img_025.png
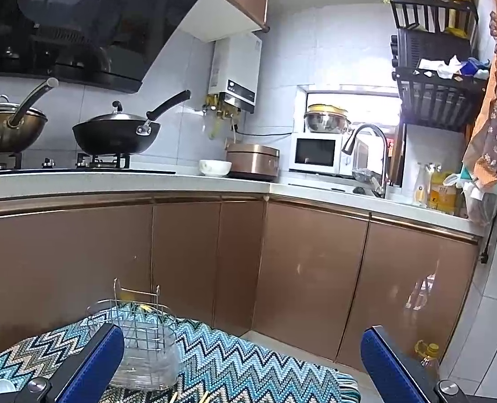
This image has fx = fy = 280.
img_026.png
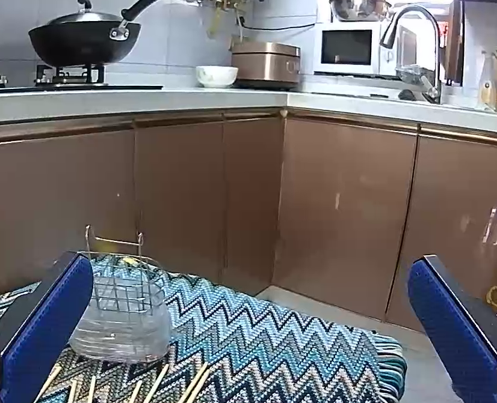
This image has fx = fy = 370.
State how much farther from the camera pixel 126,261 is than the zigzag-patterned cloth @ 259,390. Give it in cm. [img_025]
25.6 centimeters
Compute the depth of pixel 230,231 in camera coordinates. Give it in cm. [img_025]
102.0 centimeters
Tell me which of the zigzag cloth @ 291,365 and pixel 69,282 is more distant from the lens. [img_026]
the zigzag cloth @ 291,365
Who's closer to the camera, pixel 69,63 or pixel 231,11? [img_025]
pixel 69,63
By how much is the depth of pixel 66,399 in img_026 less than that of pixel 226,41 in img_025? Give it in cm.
113.4 centimeters
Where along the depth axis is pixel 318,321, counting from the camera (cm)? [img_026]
57.8 centimeters
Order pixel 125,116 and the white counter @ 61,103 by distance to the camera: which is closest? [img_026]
the white counter @ 61,103
